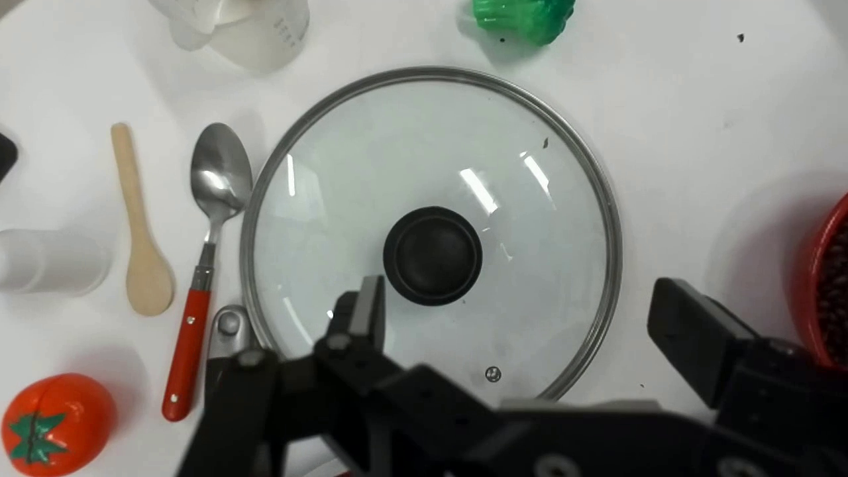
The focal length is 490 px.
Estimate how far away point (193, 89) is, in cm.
33.4
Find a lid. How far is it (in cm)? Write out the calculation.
Position in the image: (434, 187)
Edges: (256, 186), (620, 268)
Apparent size = √((620 - 256)² + (268 - 186)²) = 373 px
Actual size ≈ 25.2 cm
Depth = focal length × actual size / apparent size = 490 × 25.2 / 373 = 33.1 cm
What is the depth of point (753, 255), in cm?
33.1
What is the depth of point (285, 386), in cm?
10.5
